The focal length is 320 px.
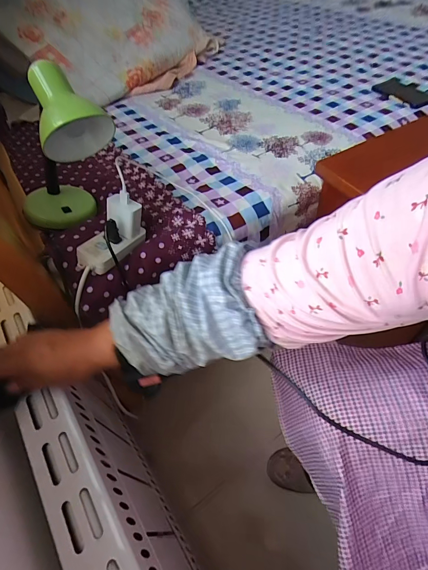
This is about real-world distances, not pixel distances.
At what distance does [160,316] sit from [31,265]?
0.229 metres

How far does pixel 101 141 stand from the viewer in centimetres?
52.2

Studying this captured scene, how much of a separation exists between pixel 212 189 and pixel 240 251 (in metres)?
0.386

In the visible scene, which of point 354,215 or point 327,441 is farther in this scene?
point 327,441

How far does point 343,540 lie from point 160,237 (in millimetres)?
492

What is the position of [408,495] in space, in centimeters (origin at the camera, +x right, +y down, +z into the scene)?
(22.6, 24.5, 37.5)

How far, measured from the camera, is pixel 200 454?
136.3 centimetres

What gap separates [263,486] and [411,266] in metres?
1.446

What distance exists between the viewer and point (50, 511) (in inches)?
13.06

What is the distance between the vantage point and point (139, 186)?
2.260 feet

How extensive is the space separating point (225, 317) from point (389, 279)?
151 mm

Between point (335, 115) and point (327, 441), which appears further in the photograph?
point (335, 115)

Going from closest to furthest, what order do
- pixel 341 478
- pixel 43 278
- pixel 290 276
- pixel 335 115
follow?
pixel 290 276 < pixel 341 478 < pixel 43 278 < pixel 335 115

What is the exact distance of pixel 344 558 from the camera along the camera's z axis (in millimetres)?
358

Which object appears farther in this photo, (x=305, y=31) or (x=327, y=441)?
(x=305, y=31)

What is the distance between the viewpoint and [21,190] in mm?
701

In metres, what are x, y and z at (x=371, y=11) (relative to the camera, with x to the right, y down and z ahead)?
(0.706, -1.231, 1.449)

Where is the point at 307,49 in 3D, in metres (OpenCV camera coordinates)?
(0.348, -0.877, 1.201)

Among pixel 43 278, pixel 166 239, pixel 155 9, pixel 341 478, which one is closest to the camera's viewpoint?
pixel 341 478

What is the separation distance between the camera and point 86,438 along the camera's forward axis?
388 millimetres

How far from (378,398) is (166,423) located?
110.9cm

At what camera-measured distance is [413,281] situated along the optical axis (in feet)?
0.685

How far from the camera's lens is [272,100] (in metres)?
0.944
